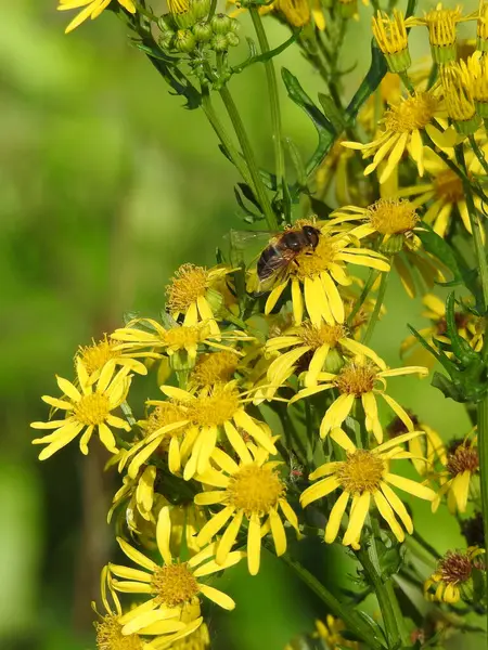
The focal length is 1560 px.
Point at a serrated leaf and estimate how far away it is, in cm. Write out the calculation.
Pixel: (368, 81)
Opposite edges: (349, 121), (381, 51)
Size in the image = √((381 − 349)² + (121 − 51)²) = 77 px
Actual size ≈ 1.3 cm
Distance from the camera = focal length × actual size / size in the image = 1560 × 1.3 / 77 = 26.3 cm
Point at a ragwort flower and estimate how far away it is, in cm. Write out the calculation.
Pixel: (202, 428)
Opposite edges: (129, 453), (245, 412)
Size in the image = √((245 − 129)² + (453 − 412)²) = 123 px
Actual size ≈ 1.8 cm
Distance from the camera = focal length × actual size / size in the image = 1560 × 1.8 / 123 = 22.8 cm
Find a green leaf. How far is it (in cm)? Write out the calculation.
Pixel: (313, 115)
Opposite edges: (284, 67), (325, 154)
Size in the image = √((325 − 284)² + (154 − 67)²) = 96 px
Actual size ≈ 1.6 cm
Distance from the camera = focal length × actual size / size in the image = 1560 × 1.6 / 96 = 26.0 cm
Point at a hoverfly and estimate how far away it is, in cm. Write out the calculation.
Pixel: (277, 250)
Opposite edges: (235, 260), (320, 234)
Size in the image = √((320 − 235)² + (260 − 234)²) = 89 px
Actual size ≈ 1.4 cm
Distance from the camera = focal length × actual size / size in the image = 1560 × 1.4 / 89 = 24.5 cm
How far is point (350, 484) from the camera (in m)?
0.23
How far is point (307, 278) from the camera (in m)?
0.24
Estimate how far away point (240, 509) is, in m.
0.23
